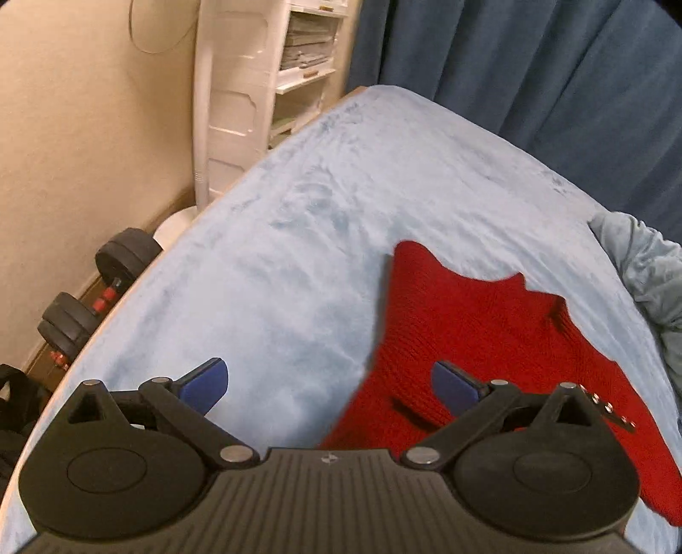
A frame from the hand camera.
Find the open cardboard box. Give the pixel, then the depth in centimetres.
There isn't an open cardboard box in this view.
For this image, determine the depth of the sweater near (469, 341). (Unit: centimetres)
29.9 cm from the camera.
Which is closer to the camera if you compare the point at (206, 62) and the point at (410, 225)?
The point at (410, 225), by the look of it.
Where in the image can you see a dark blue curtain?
(533, 64)
